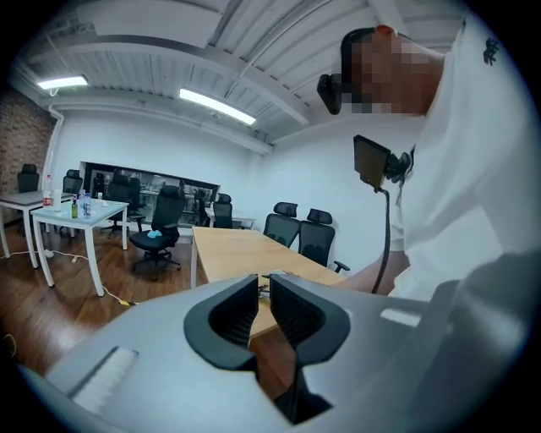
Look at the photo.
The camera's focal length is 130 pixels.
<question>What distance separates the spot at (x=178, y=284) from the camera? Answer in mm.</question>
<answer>1039 mm</answer>
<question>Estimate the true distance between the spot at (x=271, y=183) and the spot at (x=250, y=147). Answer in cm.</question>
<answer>86 cm</answer>
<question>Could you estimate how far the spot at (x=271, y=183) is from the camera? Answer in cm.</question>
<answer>234 cm</answer>
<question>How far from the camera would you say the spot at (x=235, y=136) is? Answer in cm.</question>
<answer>202 cm</answer>
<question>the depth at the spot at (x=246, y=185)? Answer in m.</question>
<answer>2.98 m</answer>
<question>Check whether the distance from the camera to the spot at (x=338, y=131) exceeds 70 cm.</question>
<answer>yep</answer>
